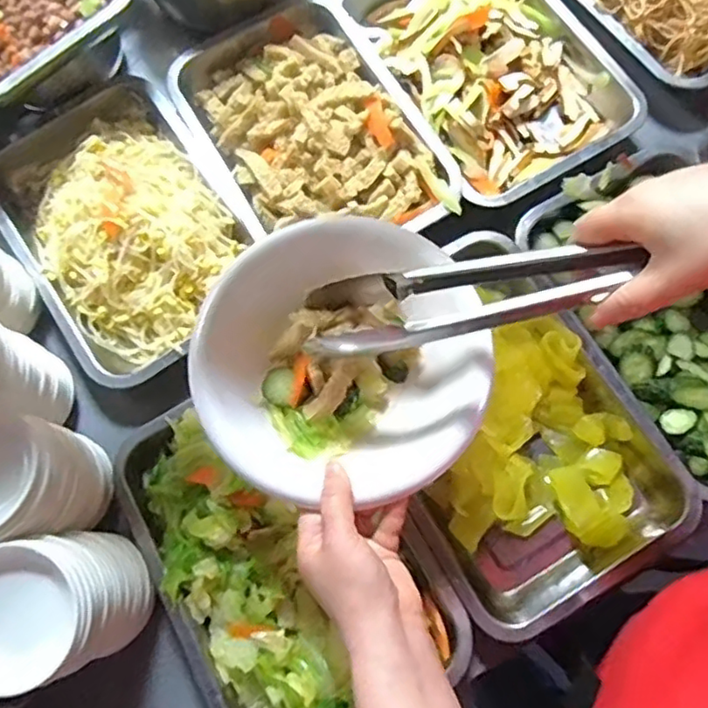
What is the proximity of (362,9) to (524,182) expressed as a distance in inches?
10.95

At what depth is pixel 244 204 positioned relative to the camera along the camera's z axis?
1.983 feet

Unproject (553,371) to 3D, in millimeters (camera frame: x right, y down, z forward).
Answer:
(174, 15, 559)

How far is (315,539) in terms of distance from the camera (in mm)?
420

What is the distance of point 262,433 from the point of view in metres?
0.459

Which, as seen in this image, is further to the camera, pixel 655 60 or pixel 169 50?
pixel 169 50

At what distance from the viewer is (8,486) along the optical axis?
1.419 feet

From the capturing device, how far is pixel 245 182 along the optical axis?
60.6 cm

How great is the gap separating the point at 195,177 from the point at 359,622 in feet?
1.421

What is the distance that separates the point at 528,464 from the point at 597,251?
0.757ft

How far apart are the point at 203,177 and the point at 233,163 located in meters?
0.033

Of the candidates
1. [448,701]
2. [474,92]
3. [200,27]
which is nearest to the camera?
[448,701]

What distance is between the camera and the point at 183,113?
0.625m

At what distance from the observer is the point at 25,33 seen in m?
0.570

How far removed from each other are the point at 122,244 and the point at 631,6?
0.551m

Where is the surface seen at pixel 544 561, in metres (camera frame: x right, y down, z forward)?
(0.159, 0.174, 0.543)

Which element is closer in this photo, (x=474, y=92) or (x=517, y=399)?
(x=517, y=399)

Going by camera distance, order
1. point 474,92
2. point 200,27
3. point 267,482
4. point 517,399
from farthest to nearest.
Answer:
point 200,27 → point 474,92 → point 517,399 → point 267,482

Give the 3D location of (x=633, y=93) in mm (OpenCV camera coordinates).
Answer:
(272, -253, 615)

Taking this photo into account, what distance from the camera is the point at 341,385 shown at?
1.475ft

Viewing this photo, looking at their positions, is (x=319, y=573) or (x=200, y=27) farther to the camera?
(x=200, y=27)

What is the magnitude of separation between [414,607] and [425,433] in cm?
11.5

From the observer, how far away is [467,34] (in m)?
0.630
